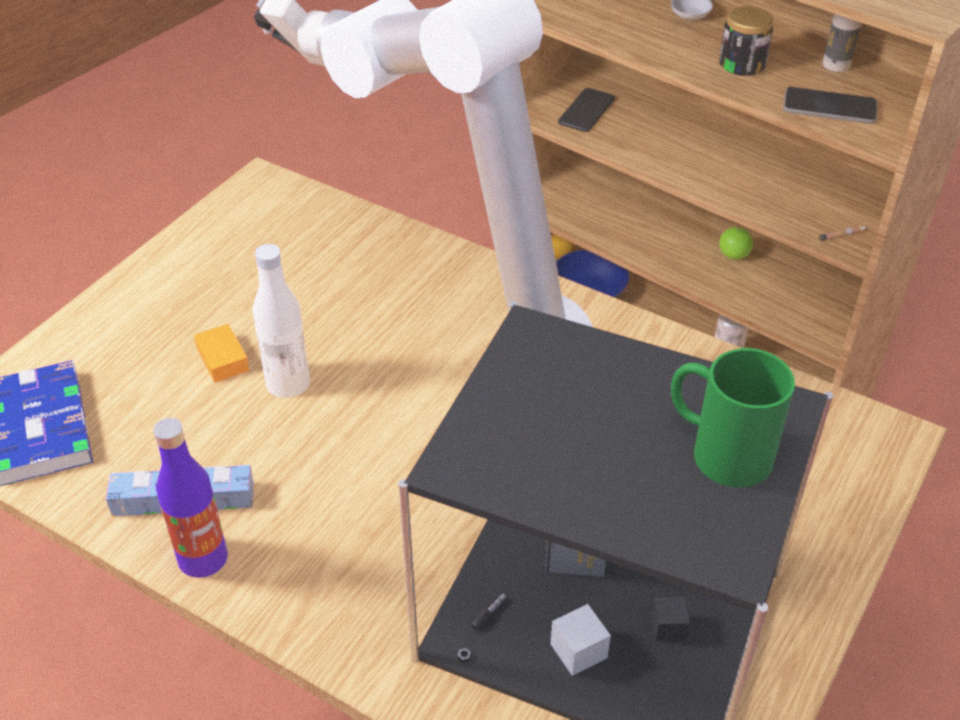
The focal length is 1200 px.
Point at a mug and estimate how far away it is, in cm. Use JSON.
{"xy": [734, 426], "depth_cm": 106.3}
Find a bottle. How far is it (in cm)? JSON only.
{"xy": [279, 328], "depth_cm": 153.3}
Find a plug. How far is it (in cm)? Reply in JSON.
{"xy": [486, 613], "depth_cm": 135.3}
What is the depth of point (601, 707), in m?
1.28
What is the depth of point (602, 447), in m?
1.15
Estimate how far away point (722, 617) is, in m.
1.36
